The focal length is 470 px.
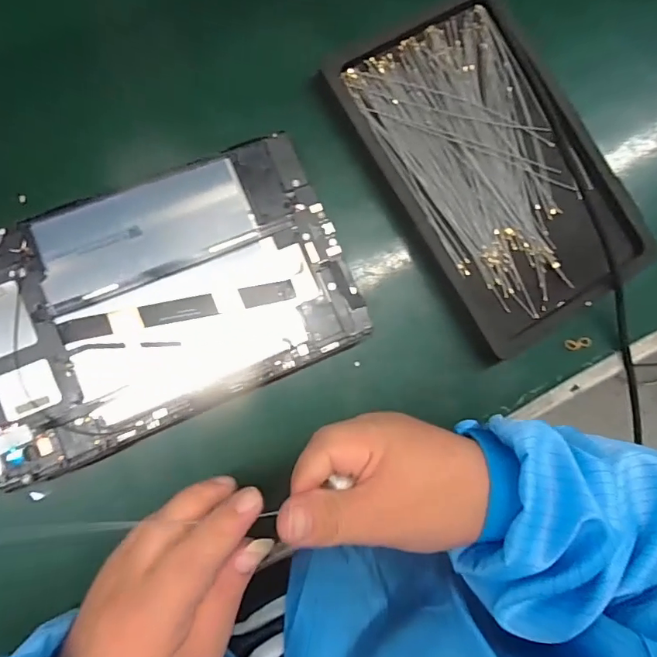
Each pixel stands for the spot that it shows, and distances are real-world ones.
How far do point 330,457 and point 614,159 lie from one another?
32.1cm

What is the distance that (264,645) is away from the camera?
26.8cm

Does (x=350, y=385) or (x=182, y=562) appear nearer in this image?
(x=182, y=562)

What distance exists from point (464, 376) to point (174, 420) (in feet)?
0.656

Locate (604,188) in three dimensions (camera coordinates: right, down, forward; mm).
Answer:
(206, -105, 351)

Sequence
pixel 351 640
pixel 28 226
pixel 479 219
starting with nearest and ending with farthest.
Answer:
pixel 351 640 → pixel 28 226 → pixel 479 219

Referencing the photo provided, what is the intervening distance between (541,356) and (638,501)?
136mm

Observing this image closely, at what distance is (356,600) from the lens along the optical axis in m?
0.286

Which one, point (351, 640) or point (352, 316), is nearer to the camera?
point (351, 640)

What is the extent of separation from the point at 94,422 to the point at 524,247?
12.27 inches

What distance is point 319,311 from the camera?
309 mm

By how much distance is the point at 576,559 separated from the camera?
0.205 m

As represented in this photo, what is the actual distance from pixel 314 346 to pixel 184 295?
0.089 meters

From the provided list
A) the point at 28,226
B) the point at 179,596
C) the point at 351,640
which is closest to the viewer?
the point at 179,596

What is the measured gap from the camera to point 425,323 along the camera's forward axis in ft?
1.099

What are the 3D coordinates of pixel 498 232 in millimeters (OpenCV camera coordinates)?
(124, -70, 343)

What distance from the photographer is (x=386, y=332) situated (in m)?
0.336

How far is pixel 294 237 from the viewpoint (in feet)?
1.017

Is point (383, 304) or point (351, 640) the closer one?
point (351, 640)

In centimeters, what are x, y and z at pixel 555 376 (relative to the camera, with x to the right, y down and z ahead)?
(17.0, 3.5, 35.5)

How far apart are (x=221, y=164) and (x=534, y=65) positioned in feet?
0.822

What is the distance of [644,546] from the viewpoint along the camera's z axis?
0.220 m

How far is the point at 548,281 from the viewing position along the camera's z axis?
0.346 m
